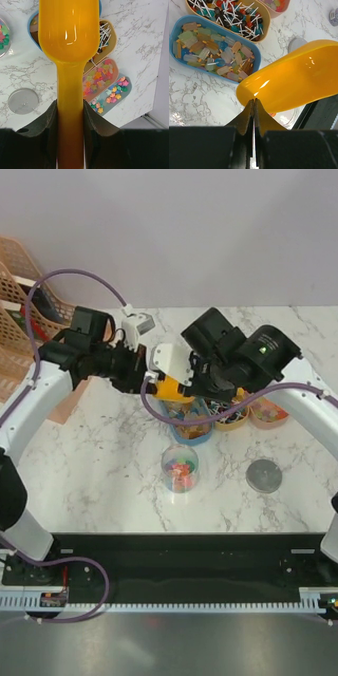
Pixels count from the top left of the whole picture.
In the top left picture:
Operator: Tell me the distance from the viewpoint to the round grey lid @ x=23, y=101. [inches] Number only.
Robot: 15.3
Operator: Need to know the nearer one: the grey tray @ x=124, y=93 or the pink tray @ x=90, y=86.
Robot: pink tray
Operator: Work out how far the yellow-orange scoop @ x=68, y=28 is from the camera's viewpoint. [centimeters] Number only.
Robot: 10.5
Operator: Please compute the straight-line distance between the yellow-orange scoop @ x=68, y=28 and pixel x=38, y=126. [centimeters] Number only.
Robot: 7.4
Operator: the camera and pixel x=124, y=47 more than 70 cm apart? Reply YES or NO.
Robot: NO
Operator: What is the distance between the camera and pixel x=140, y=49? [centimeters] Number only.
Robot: 53.2
